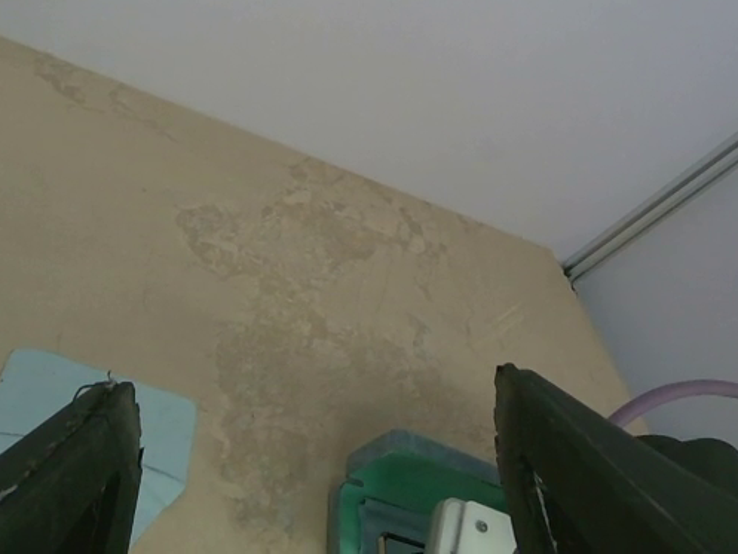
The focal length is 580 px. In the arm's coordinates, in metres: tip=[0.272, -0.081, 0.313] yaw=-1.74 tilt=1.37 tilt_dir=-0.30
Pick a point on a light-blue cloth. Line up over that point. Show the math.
Light-blue cloth: at (39, 382)
Spot straight below the gripper: below the image
Error right in the image ≈ -0.018 m
Error up in the image ≈ 0.161 m
Image right, in the arm's axes = (cos(yaw), sin(yaw)) = (cos(-1.74), sin(-1.74)) = (-0.168, -0.986)
Image up, in the arm's axes = (-sin(yaw), cos(yaw)) = (0.986, -0.168)
Move = error right · image right + error up · image up = -0.018 · (-0.168, -0.986) + 0.161 · (0.986, -0.168) = (0.162, -0.009) m
New position = tip + move = (0.272, -0.081) + (0.162, -0.009) = (0.434, -0.090) m
Length of the move = √(0.162² + (-0.009)²) = 0.162 m
Lined up already (within 0.02 m)? 0.162 ≥ 0.02, so no
